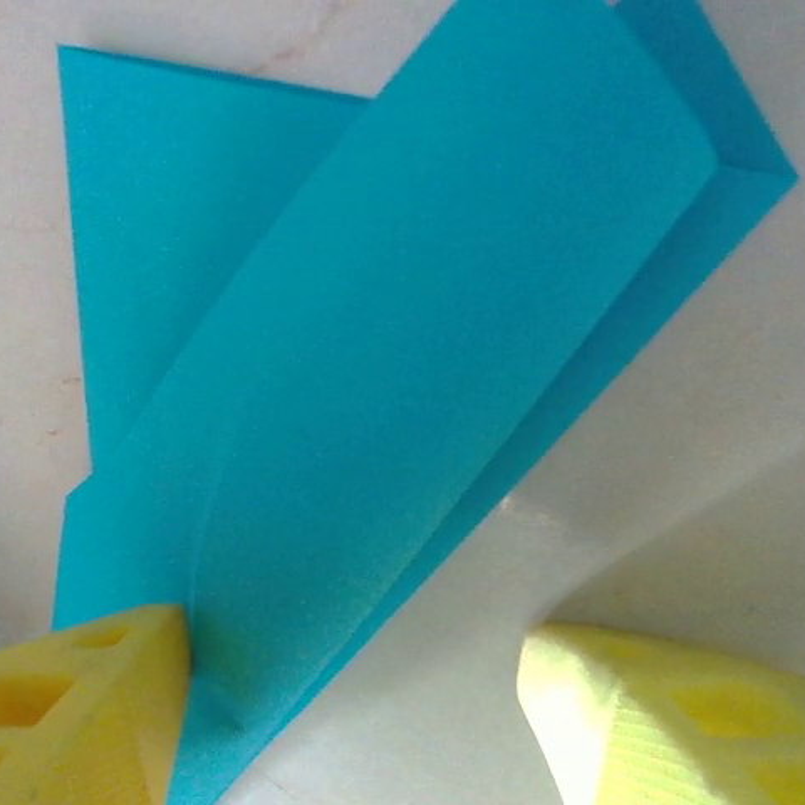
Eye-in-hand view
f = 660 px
> Is the part-folded cyan-blue sheet at x=354, y=302 positioned less than 110 mm from the arm's fingertips? Answer yes or no.
yes
